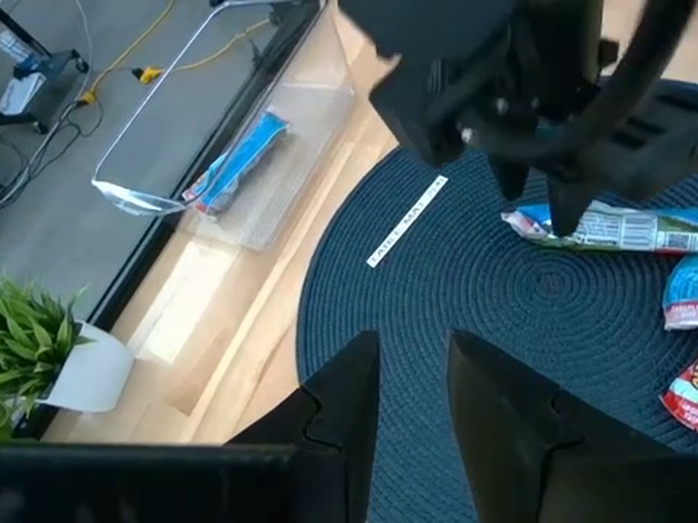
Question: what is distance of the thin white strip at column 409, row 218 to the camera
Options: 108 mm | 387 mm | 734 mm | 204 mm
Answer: 387 mm

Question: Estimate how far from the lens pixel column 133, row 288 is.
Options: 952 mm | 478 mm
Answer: 478 mm

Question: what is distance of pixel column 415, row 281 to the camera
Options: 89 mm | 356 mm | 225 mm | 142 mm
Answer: 356 mm

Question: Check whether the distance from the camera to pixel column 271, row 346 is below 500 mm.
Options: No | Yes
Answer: Yes

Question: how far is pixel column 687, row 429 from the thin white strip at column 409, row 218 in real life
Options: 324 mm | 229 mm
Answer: 229 mm

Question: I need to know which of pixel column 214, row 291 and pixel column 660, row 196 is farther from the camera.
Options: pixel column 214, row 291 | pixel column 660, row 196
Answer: pixel column 214, row 291

